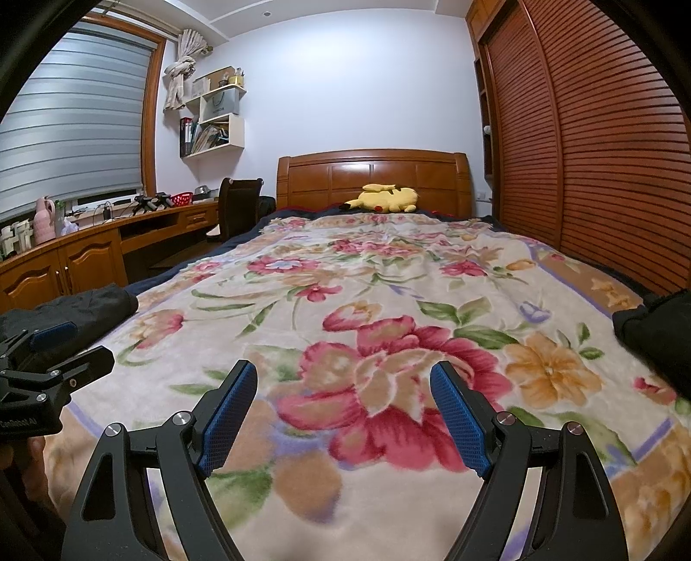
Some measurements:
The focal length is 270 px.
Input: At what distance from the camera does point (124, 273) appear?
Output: Approximately 102.0 centimetres.
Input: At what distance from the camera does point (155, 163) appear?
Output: Approximately 145.2 centimetres.
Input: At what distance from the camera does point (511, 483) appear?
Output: Approximately 4.6 centimetres.
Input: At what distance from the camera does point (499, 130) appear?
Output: Approximately 111.3 centimetres.
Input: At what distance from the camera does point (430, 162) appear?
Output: Approximately 155.1 centimetres.
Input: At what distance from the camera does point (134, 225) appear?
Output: Approximately 111.2 centimetres.
